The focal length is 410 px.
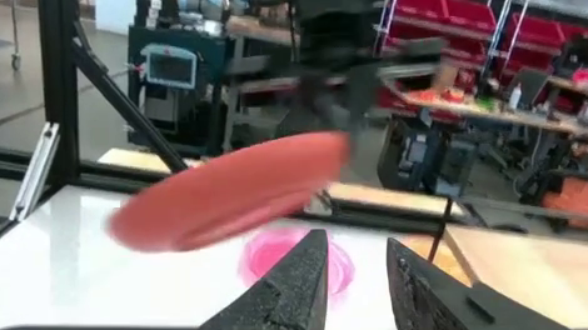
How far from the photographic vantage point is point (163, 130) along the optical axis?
2803 mm

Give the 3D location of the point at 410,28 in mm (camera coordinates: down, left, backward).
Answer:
(-1314, -1128, -3856)

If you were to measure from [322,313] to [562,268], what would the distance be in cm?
40.1

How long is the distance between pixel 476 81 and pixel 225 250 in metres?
3.21

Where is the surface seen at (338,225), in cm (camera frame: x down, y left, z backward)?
(10.2, -7.6, -67.5)

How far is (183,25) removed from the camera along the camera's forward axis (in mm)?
2559

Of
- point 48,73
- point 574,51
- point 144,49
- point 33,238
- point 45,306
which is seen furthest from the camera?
point 574,51

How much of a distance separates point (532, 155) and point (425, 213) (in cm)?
298.4

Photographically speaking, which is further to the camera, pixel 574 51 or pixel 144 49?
pixel 574 51

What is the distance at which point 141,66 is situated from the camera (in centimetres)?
254.3

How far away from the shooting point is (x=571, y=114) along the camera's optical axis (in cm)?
334.0

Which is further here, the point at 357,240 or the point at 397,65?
the point at 357,240

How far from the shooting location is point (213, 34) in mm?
2498

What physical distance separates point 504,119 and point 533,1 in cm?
200.5

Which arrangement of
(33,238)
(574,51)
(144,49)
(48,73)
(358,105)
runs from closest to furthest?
(358,105) → (33,238) → (48,73) → (144,49) → (574,51)

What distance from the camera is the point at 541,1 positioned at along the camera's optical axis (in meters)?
3.95

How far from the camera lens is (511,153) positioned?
11.467ft

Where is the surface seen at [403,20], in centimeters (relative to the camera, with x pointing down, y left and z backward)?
(-137.6, -104.8, -383.3)

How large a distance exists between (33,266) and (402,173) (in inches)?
102.75

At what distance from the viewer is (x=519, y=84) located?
3.28 meters

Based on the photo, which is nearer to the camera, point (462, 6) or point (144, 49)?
point (144, 49)

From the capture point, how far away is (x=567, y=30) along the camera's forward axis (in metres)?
3.89

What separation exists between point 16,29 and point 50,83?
508.0 cm
